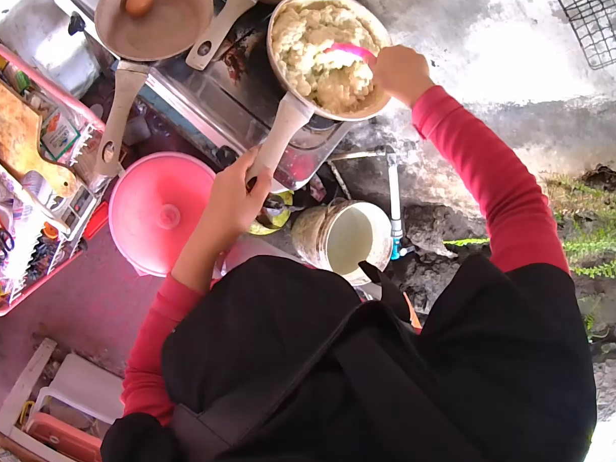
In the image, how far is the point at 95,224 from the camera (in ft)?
3.39

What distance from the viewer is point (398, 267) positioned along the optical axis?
1374 millimetres

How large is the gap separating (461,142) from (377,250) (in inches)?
36.04

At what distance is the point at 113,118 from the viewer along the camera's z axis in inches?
13.61

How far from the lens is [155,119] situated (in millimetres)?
1084

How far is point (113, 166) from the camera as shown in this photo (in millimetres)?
348

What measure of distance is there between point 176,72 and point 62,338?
4.021ft

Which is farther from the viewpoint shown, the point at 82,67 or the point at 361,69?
the point at 82,67

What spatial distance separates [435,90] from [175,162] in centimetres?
66.5

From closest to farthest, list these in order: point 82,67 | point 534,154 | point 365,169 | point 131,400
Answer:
point 131,400 → point 534,154 → point 82,67 → point 365,169

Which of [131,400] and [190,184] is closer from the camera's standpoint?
[131,400]

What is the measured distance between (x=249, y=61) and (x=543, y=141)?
2.434ft

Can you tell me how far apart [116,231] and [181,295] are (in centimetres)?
53.1

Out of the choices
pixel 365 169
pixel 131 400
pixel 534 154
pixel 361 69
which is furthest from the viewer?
pixel 365 169

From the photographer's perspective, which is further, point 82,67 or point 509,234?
point 82,67

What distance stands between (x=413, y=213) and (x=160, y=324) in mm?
1098

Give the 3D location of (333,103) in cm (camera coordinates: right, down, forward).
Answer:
(4.4, -21.4, 49.3)

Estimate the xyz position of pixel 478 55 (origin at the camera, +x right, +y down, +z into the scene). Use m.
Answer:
(0.403, -0.399, 0.559)

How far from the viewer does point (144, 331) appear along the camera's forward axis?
314 mm

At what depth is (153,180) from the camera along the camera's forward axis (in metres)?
0.74

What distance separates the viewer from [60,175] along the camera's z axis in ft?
1.43

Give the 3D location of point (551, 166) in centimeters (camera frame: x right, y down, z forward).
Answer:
(66.9, -16.1, 64.7)

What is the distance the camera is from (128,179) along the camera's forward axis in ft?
2.37
